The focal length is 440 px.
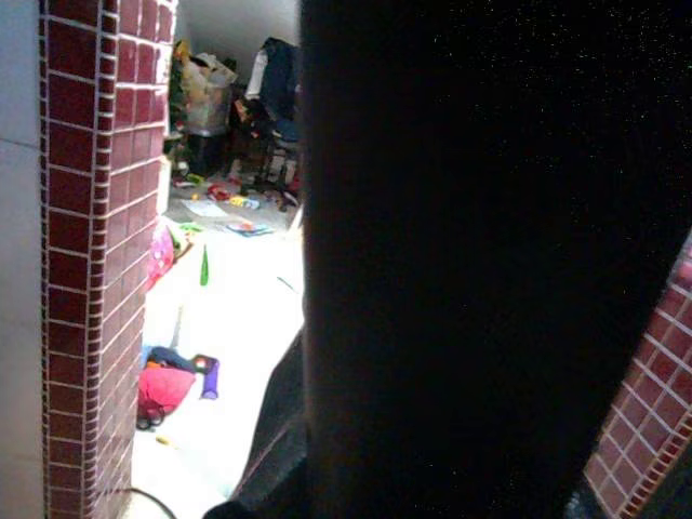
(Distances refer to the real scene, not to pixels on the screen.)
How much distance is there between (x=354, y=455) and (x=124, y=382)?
74.2 centimetres

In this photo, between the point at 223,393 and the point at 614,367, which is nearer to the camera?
the point at 614,367

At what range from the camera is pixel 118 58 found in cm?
44.6

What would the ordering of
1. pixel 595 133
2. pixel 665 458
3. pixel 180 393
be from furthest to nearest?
1. pixel 180 393
2. pixel 665 458
3. pixel 595 133

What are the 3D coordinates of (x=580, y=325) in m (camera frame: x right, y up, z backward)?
(0.033, -0.010, -0.061)

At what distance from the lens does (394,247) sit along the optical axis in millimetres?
61

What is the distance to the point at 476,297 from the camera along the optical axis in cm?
6.1

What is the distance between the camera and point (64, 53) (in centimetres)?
43.3

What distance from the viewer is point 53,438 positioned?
24.36 inches

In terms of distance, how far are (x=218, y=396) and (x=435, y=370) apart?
4.046ft

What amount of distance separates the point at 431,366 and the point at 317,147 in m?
0.035

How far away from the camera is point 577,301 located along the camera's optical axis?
0.060 metres

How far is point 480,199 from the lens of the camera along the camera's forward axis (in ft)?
0.191

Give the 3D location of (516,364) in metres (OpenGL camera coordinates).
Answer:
(0.024, -0.016, -0.062)

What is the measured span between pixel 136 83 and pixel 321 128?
529 millimetres

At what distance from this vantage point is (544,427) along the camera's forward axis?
6.4 cm

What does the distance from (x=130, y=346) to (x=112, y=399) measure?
3.16 inches

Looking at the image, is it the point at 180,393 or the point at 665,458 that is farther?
the point at 180,393

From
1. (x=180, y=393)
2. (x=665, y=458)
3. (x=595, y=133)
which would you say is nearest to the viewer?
(x=595, y=133)

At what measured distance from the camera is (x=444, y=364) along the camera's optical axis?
0.208 feet

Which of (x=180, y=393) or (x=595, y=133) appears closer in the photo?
(x=595, y=133)

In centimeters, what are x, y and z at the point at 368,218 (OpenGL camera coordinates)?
(0.3, 0.5, -6.1)

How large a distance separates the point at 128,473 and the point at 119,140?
26.14 inches
